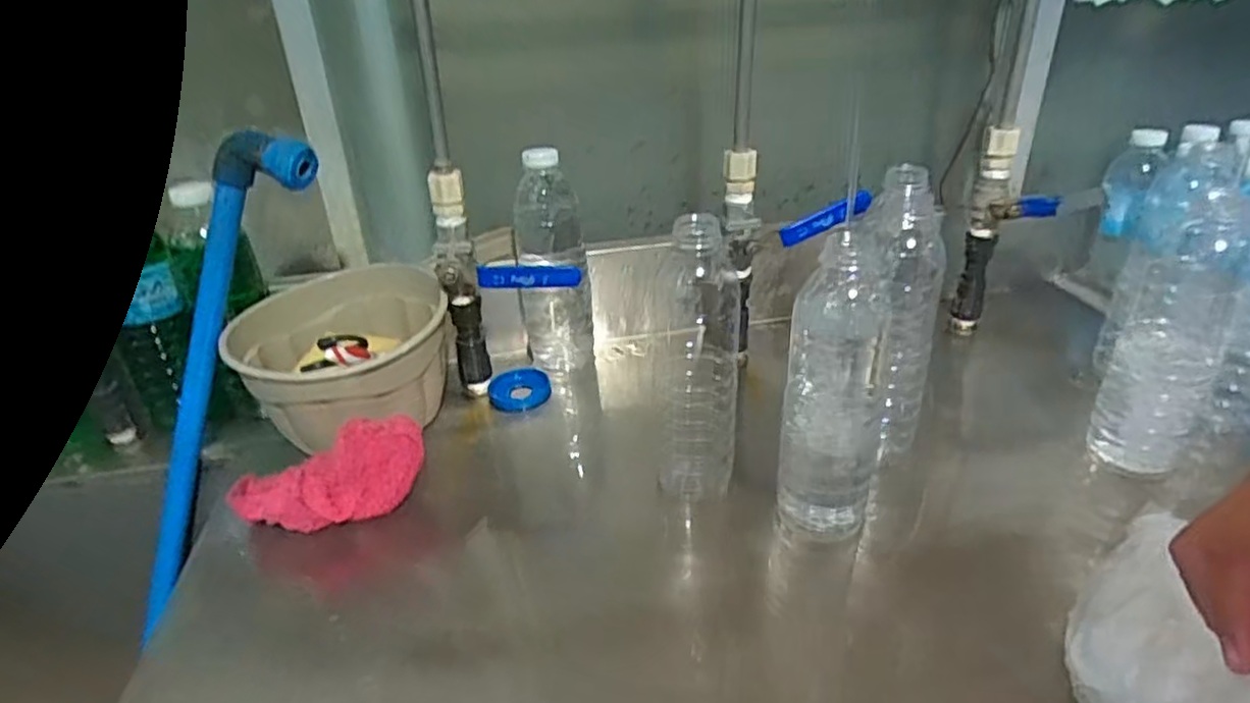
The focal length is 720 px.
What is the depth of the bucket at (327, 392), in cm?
59.7
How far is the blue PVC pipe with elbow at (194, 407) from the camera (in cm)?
57.0
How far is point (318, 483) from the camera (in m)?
0.491
